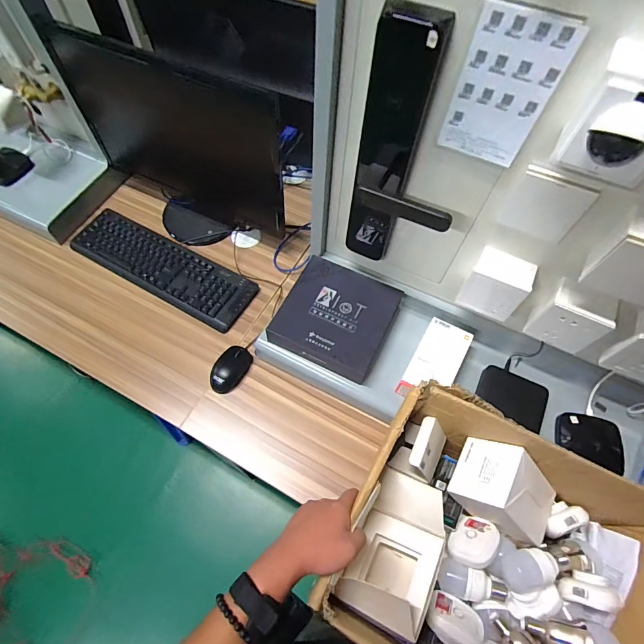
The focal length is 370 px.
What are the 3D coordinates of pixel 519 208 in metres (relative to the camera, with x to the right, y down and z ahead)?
(0.274, -0.152, 0.554)

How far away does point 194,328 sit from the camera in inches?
32.03

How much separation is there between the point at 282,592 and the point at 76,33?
1.056 m

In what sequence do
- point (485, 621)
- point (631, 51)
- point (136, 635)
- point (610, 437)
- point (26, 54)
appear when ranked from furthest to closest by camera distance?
point (136, 635) → point (26, 54) → point (610, 437) → point (485, 621) → point (631, 51)

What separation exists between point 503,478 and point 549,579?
0.153 metres

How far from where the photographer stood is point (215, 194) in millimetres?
962

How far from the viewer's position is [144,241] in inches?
36.28

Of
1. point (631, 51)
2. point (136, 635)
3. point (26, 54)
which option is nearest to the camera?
point (631, 51)

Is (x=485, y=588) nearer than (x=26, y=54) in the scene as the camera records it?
Yes

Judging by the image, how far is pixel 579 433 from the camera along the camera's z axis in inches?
25.87

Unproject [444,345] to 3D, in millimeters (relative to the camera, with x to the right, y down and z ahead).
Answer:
(222, 49, 691)

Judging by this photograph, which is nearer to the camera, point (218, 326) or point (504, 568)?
point (504, 568)

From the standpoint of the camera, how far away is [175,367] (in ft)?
2.526

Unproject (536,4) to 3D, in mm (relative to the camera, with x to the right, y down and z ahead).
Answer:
(200, -293, 397)

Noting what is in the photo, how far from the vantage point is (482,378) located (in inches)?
27.63

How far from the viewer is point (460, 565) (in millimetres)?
514

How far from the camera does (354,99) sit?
0.553 metres

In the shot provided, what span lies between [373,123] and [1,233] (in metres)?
1.010

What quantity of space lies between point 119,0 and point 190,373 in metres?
0.929

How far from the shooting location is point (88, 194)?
3.233 ft

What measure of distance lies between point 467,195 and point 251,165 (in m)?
0.468

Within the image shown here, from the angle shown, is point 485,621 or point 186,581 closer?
point 485,621

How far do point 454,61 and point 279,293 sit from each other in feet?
1.742
